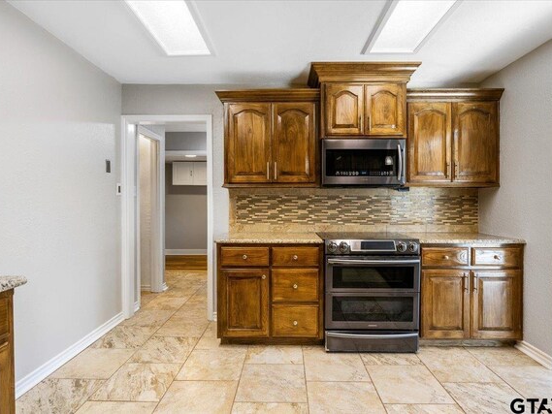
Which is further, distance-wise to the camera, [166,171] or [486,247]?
[166,171]

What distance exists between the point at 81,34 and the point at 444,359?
12.1 ft

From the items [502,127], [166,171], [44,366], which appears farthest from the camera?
[166,171]

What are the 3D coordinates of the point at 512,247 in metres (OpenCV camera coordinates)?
(1.96, 0.34, 2.72)

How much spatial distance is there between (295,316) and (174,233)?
5.39 metres

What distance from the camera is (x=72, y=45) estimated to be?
263cm

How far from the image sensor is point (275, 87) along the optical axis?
3380 mm

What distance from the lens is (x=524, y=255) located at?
107 inches

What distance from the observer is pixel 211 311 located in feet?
11.3

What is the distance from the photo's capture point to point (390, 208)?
11.2 feet

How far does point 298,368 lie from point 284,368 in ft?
0.33

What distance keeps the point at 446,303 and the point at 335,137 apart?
170 cm

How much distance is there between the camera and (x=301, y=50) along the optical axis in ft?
8.84

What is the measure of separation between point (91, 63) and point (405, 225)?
10.9ft

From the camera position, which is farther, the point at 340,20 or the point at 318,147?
the point at 318,147

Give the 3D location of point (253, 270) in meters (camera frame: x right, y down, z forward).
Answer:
(-0.18, 0.53, 2.79)

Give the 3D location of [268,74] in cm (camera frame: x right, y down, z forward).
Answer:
(-7, -127, 319)

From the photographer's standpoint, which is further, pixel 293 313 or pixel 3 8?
pixel 293 313

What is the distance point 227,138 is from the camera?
3078mm

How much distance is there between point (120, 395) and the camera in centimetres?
215

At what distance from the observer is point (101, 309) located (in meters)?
3.13

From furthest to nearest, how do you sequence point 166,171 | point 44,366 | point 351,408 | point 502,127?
1. point 166,171
2. point 502,127
3. point 44,366
4. point 351,408

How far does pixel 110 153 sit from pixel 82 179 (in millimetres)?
528
